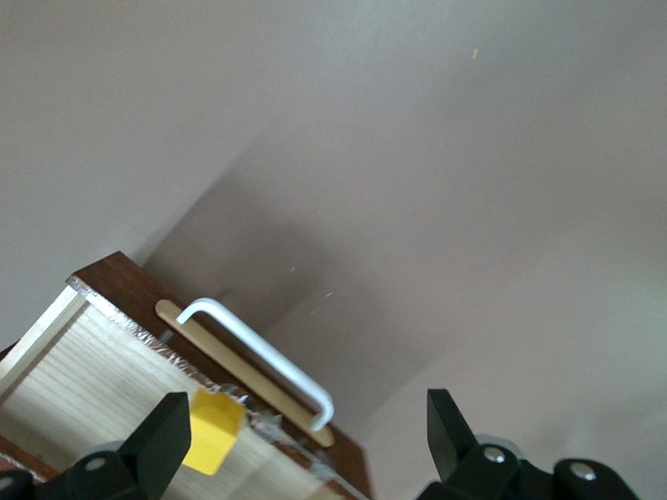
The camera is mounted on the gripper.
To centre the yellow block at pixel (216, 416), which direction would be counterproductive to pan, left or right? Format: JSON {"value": "right"}
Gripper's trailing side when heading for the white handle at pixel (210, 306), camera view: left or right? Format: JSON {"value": "right"}
